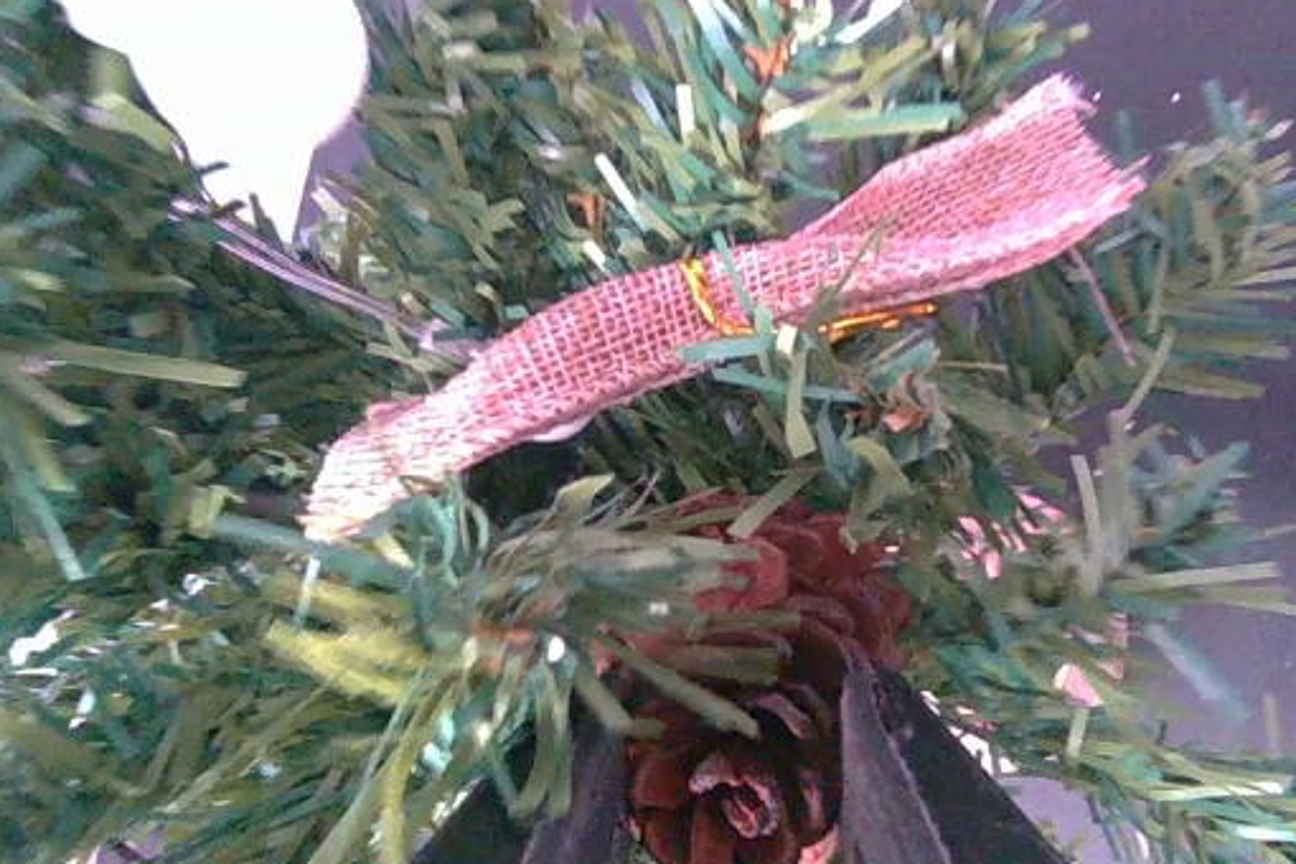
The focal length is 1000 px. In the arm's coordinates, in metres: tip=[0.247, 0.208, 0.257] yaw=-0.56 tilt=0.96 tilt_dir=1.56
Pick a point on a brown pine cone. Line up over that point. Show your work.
Brown pine cone: at (730, 806)
Going straight down, the gripper lands at: (735, 722)
Error right in the picture ~ -0.003 m
Error up in the picture ~ -0.008 m
Picture right, in the arm's axes = (cos(yaw), sin(yaw)) = (cos(-0.56), sin(-0.56)) = (0.847, -0.531)
Picture up, in the arm's axes = (-sin(yaw), cos(yaw)) = (0.531, 0.847)
Move = error right * picture right + error up * picture up = -0.003 * (0.847, -0.531) + (-0.008) * (0.531, 0.847) = (-0.007, -0.005) m
Goal = tip + move = (0.247, 0.208) + (-0.007, -0.005) = (0.240, 0.203) m
Length of the move = sqrt((-0.007)**2 + (-0.005)**2) = 0.009 m
Already lined up (within 0.02 m)? 0.009 < 0.02, so yes
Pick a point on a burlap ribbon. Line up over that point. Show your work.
Burlap ribbon: at (974, 209)
Going straight down, the gripper lands at: (735, 722)
Error right in the picture ~ 0.015 m
Error up in the picture ~ 0.065 m
Picture right, in the arm's axes = (cos(yaw), sin(yaw)) = (cos(-0.56), sin(-0.56)) = (0.847, -0.531)
Picture up, in the arm's axes = (-sin(yaw), cos(yaw)) = (0.531, 0.847)
Move = error right * picture right + error up * picture up = 0.015 * (0.847, -0.531) + 0.065 * (0.531, 0.847) = (0.047, 0.047) m
Goal = tip + move = (0.247, 0.208) + (0.047, 0.047) = (0.294, 0.255) m
Length of the move = sqrt(0.047**2 + 0.047**2) = 0.066 m
Already lined up (within 0.02 m)? 0.066 >= 0.02, so no
